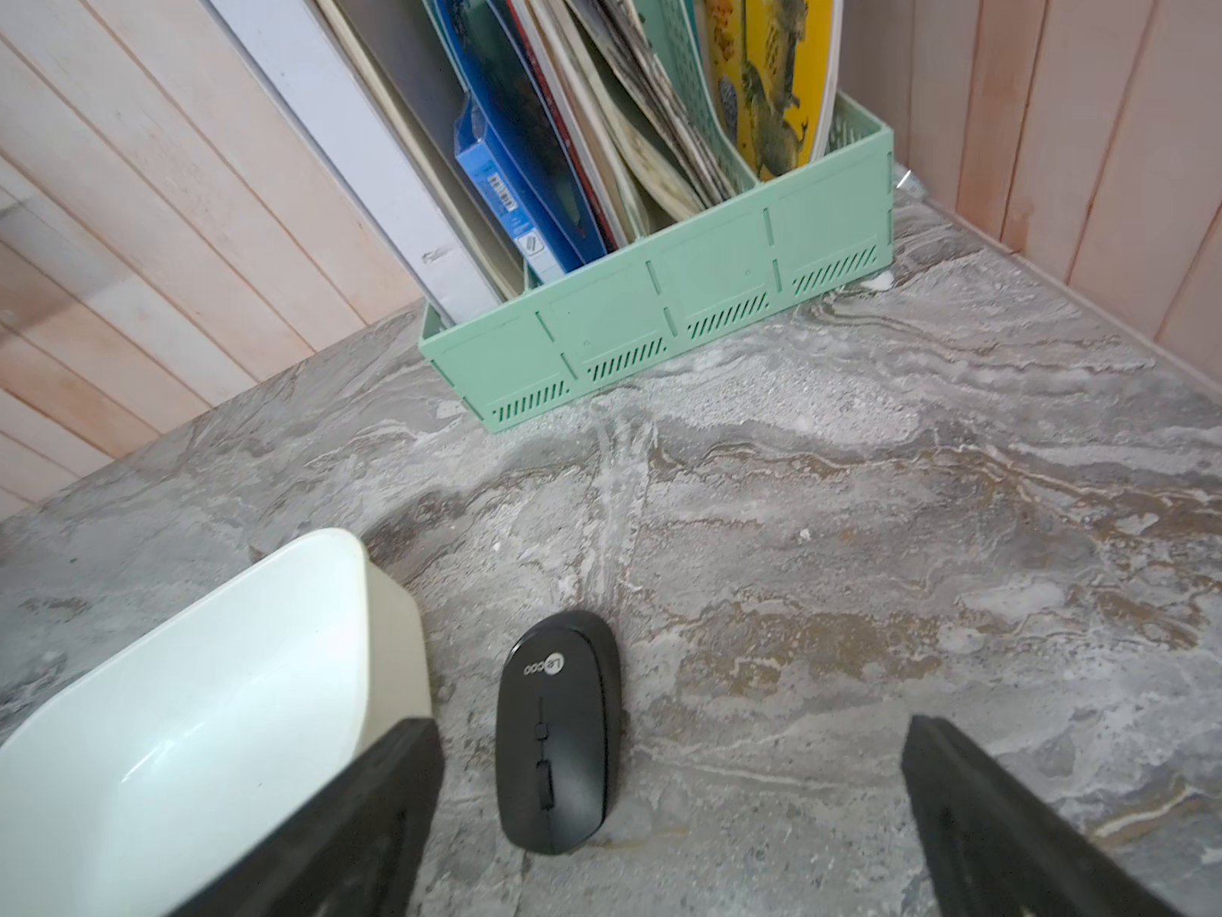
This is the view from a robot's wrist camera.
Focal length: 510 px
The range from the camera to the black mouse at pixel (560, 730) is 23 cm.
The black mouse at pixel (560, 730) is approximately 6 cm in width.
